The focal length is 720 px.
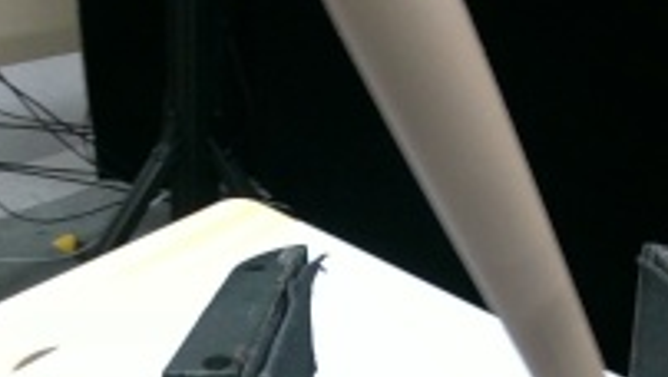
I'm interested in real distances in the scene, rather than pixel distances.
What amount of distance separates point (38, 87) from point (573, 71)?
1.531 meters

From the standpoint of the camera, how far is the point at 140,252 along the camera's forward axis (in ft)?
1.900

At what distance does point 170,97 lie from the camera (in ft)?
4.945

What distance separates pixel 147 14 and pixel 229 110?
0.832 feet

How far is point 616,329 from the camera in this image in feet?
3.856

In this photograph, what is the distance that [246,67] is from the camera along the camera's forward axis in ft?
4.967

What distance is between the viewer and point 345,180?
1.450m

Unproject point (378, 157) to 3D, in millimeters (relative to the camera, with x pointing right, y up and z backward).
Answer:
(89, 58, -1376)

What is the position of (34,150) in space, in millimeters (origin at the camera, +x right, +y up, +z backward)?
(-809, 98, -2081)

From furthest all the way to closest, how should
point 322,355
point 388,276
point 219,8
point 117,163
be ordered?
point 117,163 → point 219,8 → point 388,276 → point 322,355

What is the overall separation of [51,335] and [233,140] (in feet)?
3.751

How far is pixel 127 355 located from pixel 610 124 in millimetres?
869

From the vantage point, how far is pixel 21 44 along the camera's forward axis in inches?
68.62

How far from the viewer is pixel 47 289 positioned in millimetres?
528

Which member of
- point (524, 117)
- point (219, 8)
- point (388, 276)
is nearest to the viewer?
point (388, 276)

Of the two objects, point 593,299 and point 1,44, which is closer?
point 593,299

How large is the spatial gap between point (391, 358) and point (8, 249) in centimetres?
142.6

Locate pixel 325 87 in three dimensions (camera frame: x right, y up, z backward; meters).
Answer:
(-0.011, 0.190, -1.405)

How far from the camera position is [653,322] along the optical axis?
0.319ft

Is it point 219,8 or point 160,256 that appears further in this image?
point 219,8

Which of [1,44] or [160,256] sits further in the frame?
[1,44]

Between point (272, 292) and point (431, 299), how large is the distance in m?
0.451

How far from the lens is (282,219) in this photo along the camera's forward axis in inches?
24.97
